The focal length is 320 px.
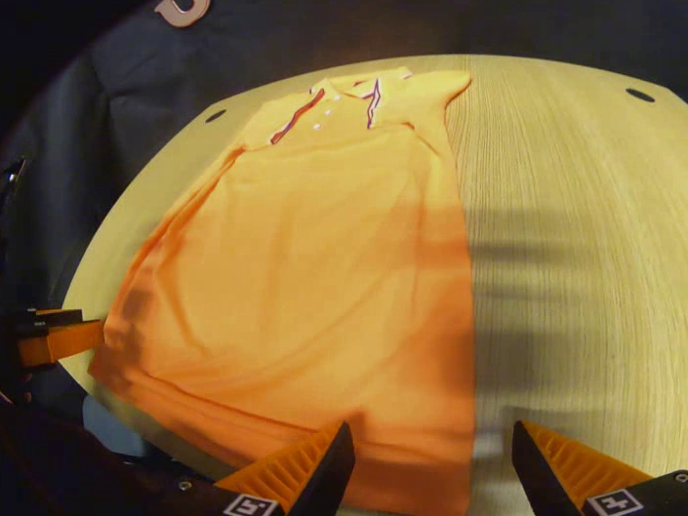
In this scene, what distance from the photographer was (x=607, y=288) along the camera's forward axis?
14.0cm

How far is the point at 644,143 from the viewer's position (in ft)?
0.658

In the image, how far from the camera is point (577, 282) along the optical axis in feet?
0.495

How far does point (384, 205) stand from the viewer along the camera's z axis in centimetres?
23.4

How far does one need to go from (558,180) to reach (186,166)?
517 mm

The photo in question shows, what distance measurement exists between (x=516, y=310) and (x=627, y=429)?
0.107 meters

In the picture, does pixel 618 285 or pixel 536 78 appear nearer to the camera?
pixel 618 285

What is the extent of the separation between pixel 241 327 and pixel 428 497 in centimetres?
17.0

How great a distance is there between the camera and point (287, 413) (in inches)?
6.38

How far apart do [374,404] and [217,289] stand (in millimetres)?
158

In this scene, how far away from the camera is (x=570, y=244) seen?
0.549 feet

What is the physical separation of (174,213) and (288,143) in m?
0.156

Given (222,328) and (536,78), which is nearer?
(222,328)

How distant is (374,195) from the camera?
9.60 inches

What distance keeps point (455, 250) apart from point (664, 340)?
15.5 cm

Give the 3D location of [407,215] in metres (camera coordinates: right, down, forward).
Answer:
(0.044, -0.036, 0.221)

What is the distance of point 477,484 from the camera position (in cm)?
10.8

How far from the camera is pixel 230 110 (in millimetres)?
599

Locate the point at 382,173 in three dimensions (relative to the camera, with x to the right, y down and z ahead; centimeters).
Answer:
(2.9, -8.3, 25.9)

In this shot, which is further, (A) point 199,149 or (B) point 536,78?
(A) point 199,149

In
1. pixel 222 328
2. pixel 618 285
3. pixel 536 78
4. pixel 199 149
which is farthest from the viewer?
pixel 199 149

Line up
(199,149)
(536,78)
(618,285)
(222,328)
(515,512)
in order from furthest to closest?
(199,149)
(536,78)
(222,328)
(618,285)
(515,512)

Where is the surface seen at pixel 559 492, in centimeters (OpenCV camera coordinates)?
(6.2, 8.3, 5.3)
